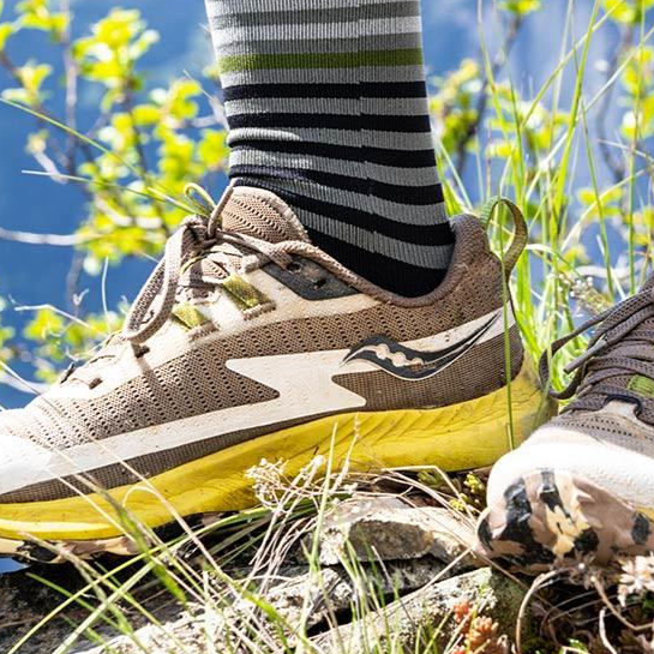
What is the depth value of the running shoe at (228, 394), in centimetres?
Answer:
83.1 centimetres
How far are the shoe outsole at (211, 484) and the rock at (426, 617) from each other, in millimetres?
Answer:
125 millimetres
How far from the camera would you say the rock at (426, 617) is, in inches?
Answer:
29.8 inches
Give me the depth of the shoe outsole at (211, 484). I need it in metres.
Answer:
0.829 metres
